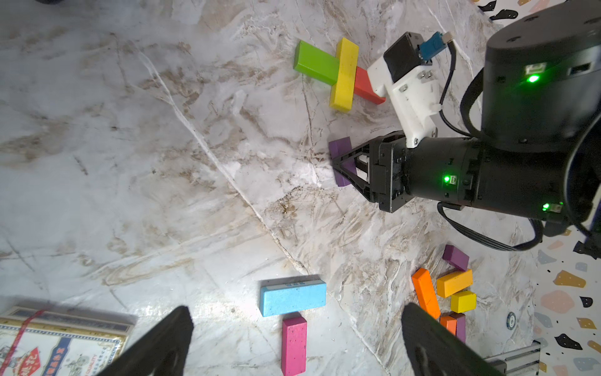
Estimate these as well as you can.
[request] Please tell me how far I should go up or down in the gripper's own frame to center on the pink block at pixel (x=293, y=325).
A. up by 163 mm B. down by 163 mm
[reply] B
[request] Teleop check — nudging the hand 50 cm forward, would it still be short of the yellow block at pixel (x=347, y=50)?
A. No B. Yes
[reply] A
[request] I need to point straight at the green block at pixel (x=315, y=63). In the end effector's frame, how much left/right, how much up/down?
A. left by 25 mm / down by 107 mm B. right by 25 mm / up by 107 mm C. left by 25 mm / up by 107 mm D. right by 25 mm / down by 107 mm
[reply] B
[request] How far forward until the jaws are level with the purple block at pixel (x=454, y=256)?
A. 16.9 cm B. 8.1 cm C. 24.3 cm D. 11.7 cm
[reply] C
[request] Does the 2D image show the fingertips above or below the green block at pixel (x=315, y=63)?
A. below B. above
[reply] A
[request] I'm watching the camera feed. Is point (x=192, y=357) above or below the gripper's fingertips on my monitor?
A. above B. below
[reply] B
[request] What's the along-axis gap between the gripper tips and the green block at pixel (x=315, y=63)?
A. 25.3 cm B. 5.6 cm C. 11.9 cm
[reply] A
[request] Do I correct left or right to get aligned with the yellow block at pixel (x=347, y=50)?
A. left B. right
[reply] B
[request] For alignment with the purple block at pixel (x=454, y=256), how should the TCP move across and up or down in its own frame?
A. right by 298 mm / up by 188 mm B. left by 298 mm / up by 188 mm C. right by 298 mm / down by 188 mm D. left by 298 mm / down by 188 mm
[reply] C
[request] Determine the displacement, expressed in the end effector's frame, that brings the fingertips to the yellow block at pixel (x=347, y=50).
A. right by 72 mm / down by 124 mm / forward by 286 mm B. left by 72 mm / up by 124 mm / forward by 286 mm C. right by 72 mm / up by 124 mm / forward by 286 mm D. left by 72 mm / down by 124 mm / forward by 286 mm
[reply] C
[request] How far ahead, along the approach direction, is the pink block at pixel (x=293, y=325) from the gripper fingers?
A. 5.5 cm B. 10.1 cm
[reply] B
